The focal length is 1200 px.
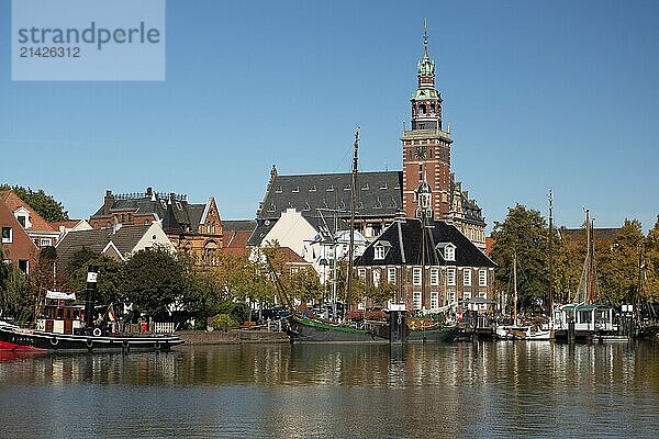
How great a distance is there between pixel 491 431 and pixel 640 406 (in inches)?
398

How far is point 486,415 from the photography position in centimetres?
4353

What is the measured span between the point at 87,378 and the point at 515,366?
2578cm

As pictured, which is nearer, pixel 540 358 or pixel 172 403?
pixel 172 403

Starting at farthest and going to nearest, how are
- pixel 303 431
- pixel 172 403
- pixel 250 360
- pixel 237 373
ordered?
1. pixel 250 360
2. pixel 237 373
3. pixel 172 403
4. pixel 303 431

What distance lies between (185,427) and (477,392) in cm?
1679

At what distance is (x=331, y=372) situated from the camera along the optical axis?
2518 inches

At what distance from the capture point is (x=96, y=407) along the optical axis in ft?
149

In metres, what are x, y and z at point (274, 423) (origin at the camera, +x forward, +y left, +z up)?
(40.94, 1.89, -6.93)

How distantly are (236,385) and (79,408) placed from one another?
11.3m

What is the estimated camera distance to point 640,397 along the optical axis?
50.3 metres

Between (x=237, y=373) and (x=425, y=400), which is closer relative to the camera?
(x=425, y=400)

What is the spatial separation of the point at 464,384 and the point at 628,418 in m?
14.4

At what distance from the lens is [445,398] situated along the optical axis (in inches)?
1935

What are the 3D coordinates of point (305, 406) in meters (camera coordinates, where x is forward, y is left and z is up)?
(46.06, 0.90, -7.16)

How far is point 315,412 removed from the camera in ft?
145

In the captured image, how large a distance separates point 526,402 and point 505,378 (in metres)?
12.3

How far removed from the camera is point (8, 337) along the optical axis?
247 feet

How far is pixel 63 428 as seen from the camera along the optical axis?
130ft

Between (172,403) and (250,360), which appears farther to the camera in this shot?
(250,360)

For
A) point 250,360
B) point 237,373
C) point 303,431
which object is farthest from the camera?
point 250,360

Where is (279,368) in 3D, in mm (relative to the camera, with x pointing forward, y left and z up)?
(67312, 2794, -8320)

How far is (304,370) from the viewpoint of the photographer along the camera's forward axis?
6575 centimetres
